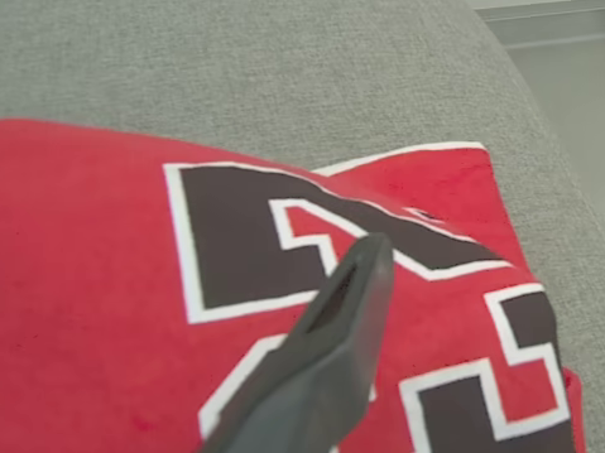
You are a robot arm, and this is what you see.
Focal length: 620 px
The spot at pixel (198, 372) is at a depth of 5.1 in.
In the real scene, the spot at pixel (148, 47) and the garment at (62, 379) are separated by 7.7 in, point to point.
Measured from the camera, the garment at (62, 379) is 5.1 in away.
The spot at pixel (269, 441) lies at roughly 3.2 in from the camera.
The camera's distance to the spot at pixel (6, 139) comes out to 6.2 in.
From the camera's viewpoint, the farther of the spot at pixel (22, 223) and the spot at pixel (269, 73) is the spot at pixel (269, 73).
